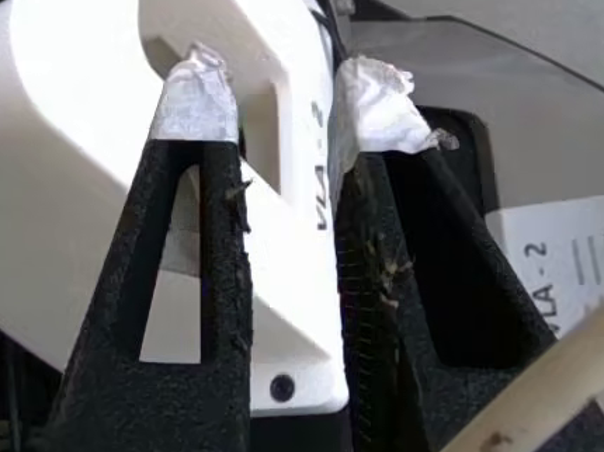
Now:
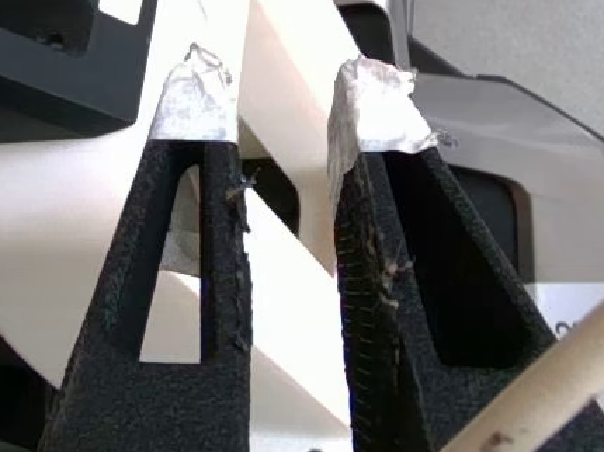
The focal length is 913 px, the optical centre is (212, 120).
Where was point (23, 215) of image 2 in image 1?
out of view
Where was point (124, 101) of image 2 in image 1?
out of view
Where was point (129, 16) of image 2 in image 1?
out of view
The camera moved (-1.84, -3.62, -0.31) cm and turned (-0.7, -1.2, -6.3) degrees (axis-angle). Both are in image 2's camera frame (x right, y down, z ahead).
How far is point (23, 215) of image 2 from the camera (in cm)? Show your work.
Same point in image 1: out of view, so can't triangulate
Depth ≈ 21.7 cm
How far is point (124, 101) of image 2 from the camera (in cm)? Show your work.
Same point in image 1: out of view, so can't triangulate
Depth ≈ 20.7 cm
